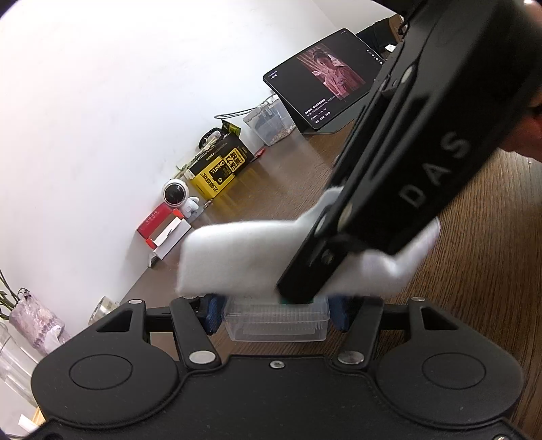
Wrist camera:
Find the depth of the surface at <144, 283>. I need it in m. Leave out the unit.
0.541
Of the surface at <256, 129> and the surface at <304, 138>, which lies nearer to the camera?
surface at <304, 138>
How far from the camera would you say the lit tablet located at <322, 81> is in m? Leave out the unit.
0.511
